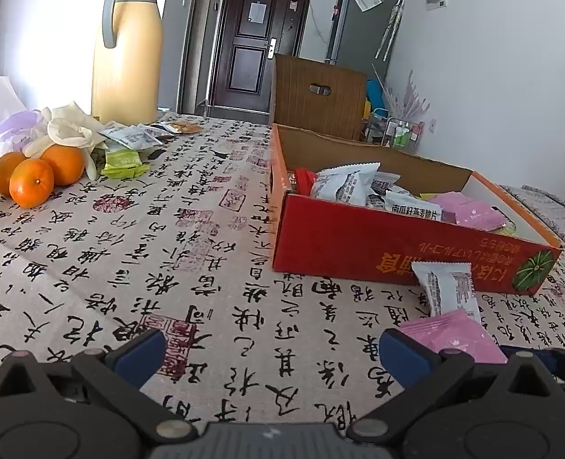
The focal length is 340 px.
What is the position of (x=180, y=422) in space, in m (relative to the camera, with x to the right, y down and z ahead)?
(-0.021, 0.039, 0.058)

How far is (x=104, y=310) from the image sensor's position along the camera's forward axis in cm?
19.7

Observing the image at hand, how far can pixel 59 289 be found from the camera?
0.198 metres

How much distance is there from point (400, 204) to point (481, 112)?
1.529 meters

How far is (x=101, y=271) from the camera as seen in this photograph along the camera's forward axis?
23.0 cm

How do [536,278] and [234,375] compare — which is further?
[536,278]

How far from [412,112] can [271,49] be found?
9.370ft

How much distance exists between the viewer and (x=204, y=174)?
1.372 ft

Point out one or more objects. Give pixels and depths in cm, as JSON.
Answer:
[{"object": "tablecloth", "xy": [141, 264], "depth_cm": 24.7}]

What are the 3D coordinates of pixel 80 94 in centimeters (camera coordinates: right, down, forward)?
(-176.1, -121.9, 239.7)

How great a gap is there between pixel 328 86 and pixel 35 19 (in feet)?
9.505

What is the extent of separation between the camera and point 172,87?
116.50 inches

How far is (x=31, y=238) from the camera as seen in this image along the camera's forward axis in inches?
9.52

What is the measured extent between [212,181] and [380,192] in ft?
0.690

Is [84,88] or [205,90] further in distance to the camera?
[205,90]

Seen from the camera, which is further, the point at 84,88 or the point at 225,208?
the point at 84,88

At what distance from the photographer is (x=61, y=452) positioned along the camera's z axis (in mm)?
40

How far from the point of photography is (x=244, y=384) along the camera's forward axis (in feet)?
0.573
